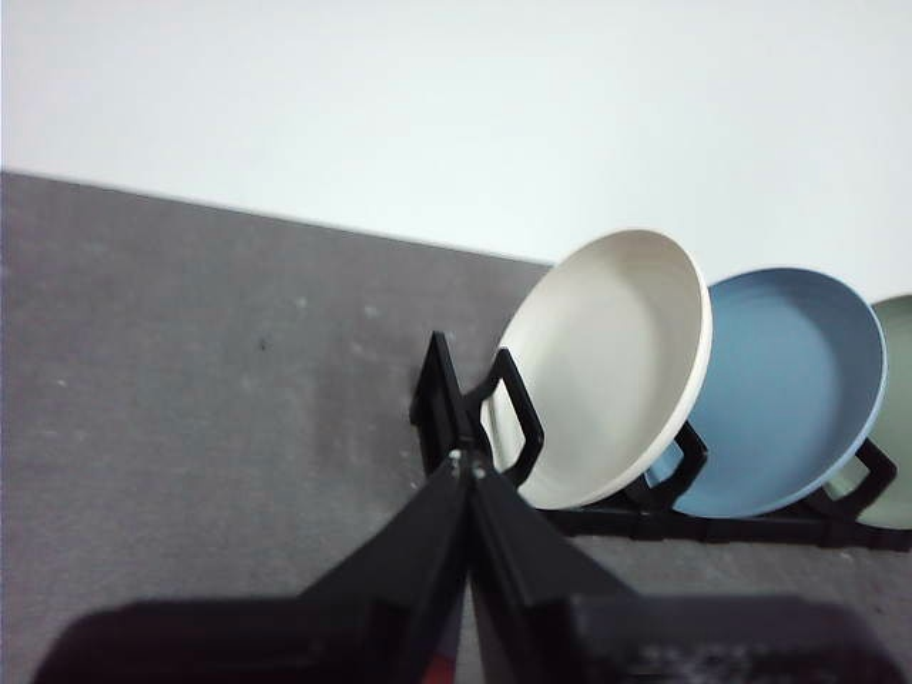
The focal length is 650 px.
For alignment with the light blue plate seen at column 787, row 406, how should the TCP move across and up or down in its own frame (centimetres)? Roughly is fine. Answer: Right: 22 cm, then down: 13 cm
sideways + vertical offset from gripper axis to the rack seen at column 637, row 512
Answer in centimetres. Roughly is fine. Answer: Right: 12 cm, then down: 20 cm
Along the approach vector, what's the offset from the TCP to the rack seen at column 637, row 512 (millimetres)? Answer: 268 mm
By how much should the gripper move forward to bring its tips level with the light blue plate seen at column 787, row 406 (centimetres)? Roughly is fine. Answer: 30 cm
